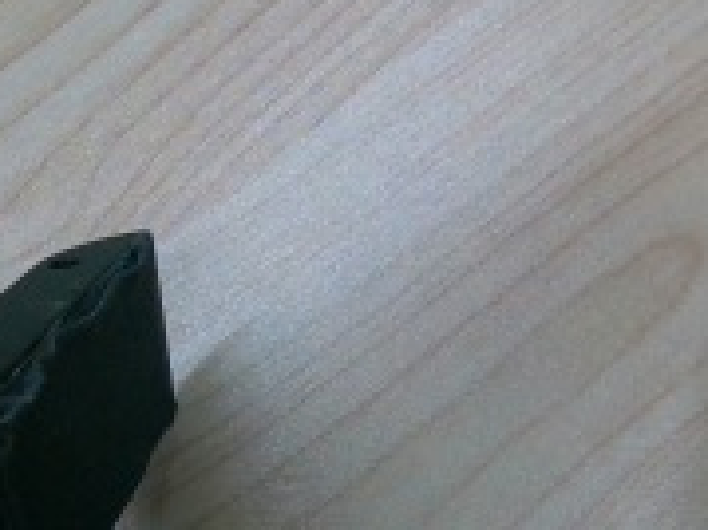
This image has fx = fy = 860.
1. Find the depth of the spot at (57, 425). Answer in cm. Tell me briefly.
About 7.1 centimetres from the camera.
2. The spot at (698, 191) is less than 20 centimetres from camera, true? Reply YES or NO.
YES
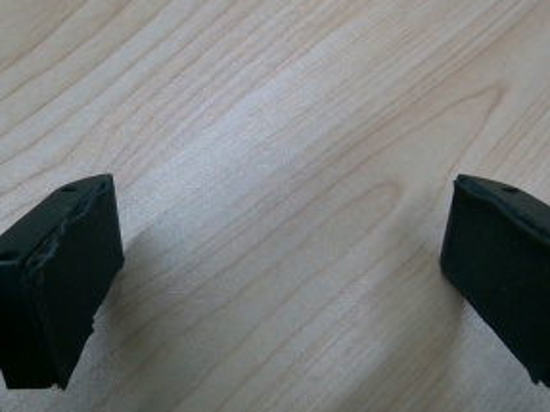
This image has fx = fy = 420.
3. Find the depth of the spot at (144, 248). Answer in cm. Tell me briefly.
About 10.1 centimetres from the camera.
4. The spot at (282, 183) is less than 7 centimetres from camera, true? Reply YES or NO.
NO
